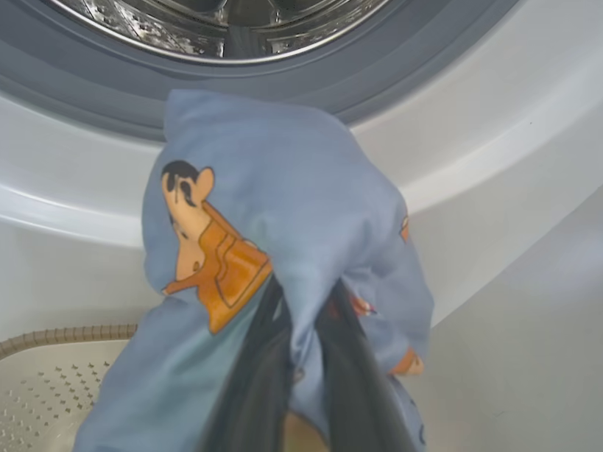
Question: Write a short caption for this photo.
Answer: Blue printed cloth by a washing machine

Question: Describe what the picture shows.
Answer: A gripper holds a light blue cloth with orange cartoon prints in front of the round opening of a front-loading washing machine, with part of a perforated beige basket at the lower left.

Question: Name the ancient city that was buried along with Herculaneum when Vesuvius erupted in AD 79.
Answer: The city was Pompeii.

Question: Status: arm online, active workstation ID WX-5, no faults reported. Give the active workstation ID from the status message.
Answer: WX-5

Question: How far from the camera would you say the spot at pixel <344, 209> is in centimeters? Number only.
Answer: 9.6

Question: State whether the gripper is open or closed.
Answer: The gripper looks closed, pinching the blue cloth.

